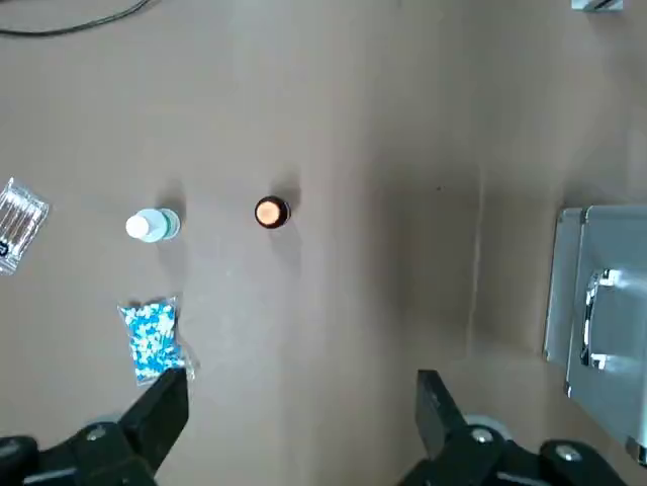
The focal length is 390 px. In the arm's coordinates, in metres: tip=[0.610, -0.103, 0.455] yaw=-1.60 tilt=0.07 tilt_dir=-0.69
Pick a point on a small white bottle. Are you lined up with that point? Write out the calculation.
Small white bottle: pixel (152, 225)
Going straight down, the gripper lands at: (311, 261)
Gap right in the image ≈ -0.211 m
Gap up in the image ≈ 0.059 m
Image right, in the arm's axes = (cos(yaw), sin(yaw)) = (cos(-1.60), sin(-1.60)) = (-0.029, -1.000)
Image up, in the arm's axes = (-sin(yaw), cos(yaw)) = (1.000, -0.029)
Move = gap right * image right + gap up * image up = -0.211 * (-0.029, -1.000) + 0.059 * (1.000, -0.029) = (0.065, 0.209) m
Goal = tip + move = (0.610, -0.103) + (0.065, 0.209) = (0.675, 0.106) m
Length of the move = sqrt(0.065^2 + 0.209^2) = 0.219 m
Lined up (within 0.02 m)? 0.219 >= 0.02, so no
